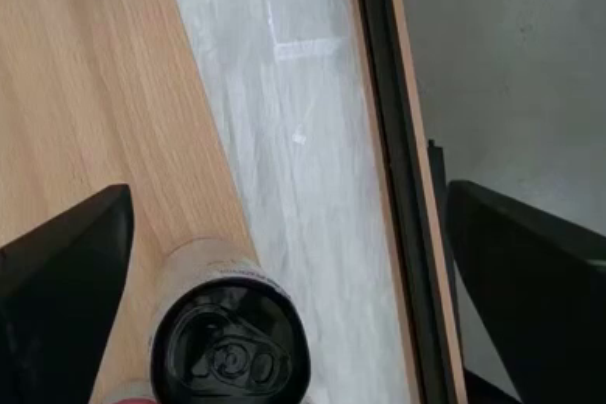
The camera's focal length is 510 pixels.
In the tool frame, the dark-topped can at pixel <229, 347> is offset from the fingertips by 1.3 centimeters left, 6.8 centimeters down and 3.2 centimeters forward.
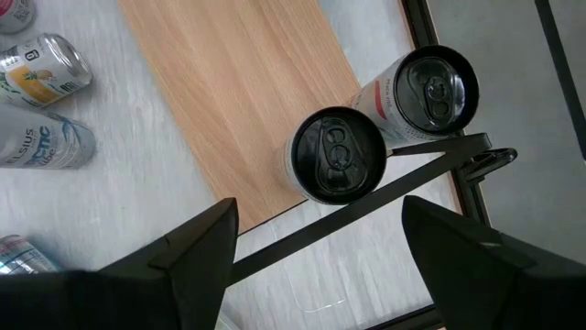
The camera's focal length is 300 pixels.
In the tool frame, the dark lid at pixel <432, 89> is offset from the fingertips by 7.3 centimeters right, 3.6 centimeters up and 8.2 centimeters forward.
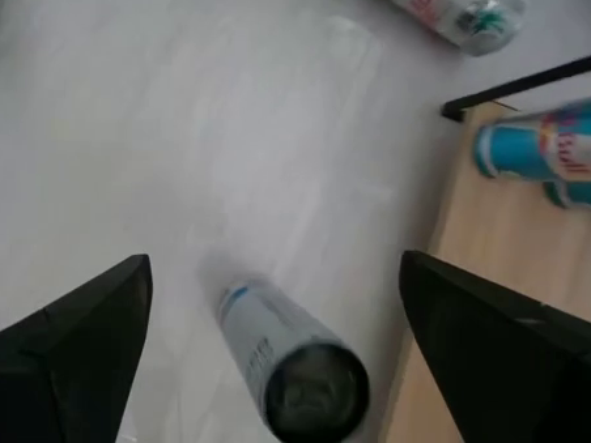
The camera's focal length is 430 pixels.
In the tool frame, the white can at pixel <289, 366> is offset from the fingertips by 1.6 centimeters right, 8.6 centimeters down and 6.6 centimeters forward.
